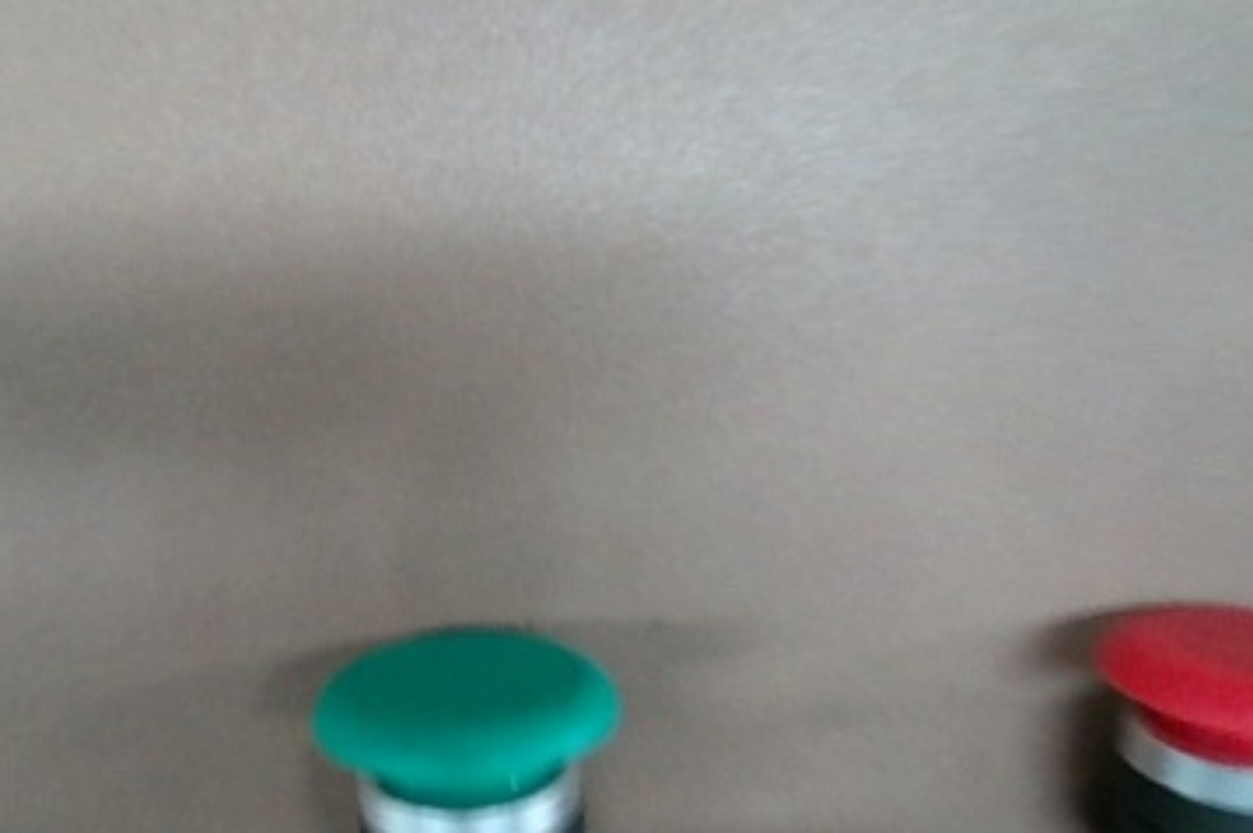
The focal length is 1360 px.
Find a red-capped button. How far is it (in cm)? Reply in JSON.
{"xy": [1237, 684], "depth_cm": 16.4}
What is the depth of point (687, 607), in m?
0.185
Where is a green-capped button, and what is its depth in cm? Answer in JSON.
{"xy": [460, 719], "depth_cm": 16.5}
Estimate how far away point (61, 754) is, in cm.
18.6
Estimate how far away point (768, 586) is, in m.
0.185
